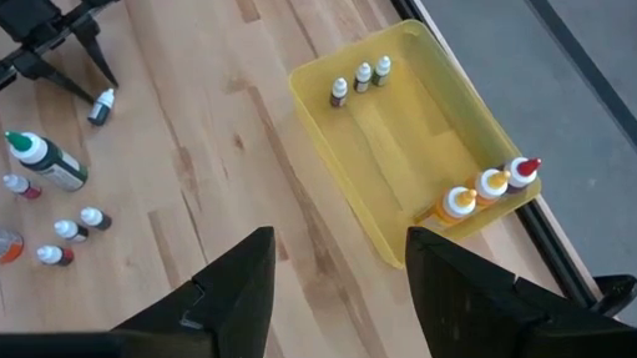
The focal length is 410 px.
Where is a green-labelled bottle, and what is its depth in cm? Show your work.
Pixel: (45, 159)
Endpoints: (36, 172), (53, 144)
Apparent span = √((53 − 36)² + (172 − 144)²) = 33 px
Physical span ≈ 3.2 cm
Depth = focal length × physical span ÷ apparent span = 410 × 3.2 ÷ 33 = 39.8 cm
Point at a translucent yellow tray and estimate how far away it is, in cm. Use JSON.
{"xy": [414, 136], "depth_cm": 51.6}
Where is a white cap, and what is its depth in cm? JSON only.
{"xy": [339, 86], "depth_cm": 48.7}
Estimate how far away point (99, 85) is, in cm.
51.5
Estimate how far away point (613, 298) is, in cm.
43.1
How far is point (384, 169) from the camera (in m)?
0.499
